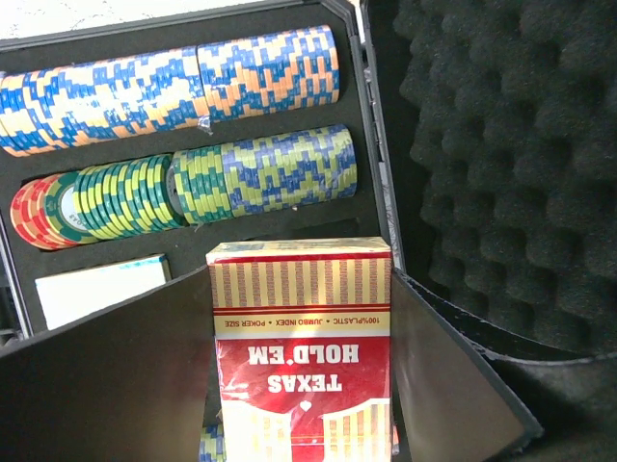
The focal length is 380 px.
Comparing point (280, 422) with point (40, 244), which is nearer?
point (280, 422)

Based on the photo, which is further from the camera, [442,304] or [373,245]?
[373,245]

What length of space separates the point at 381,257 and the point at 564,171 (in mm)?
70

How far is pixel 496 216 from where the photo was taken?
15.5 cm

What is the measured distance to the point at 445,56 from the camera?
0.167m

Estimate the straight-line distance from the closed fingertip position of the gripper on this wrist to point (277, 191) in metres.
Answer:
0.058

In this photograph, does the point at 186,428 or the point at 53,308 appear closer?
the point at 186,428

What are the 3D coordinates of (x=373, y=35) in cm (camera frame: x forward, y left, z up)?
(19.2, -3.4, 10.1)

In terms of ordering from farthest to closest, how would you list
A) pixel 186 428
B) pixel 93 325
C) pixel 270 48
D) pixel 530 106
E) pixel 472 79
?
1. pixel 270 48
2. pixel 472 79
3. pixel 530 106
4. pixel 186 428
5. pixel 93 325

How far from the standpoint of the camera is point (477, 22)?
146mm

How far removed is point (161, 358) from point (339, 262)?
6.8 cm

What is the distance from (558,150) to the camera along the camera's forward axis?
0.427 feet

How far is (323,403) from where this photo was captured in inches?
5.57

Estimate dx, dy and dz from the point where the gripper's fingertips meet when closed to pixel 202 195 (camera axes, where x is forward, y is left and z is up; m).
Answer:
(0.037, 0.049, 0.036)

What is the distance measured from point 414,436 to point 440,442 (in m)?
0.023

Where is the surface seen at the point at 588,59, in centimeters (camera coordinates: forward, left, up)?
(11.0, -8.3, 5.1)

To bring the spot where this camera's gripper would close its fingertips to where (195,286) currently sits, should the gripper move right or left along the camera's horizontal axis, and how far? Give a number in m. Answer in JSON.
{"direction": "left", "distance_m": 0.032}

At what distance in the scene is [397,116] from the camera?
196mm

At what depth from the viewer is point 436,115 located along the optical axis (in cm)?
17.9

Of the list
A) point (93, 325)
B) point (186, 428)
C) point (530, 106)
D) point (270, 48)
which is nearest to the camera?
point (93, 325)

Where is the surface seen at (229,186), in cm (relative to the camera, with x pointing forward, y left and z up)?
(18.6, 3.8, 2.3)

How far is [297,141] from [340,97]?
3.7 cm

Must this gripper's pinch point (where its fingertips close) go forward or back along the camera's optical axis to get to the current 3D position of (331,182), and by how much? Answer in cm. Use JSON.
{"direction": "forward", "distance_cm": 4.4}

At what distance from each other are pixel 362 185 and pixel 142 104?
4.71 inches

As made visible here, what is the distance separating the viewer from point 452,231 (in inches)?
7.42

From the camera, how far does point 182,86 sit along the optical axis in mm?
181

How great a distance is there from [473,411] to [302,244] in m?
0.086
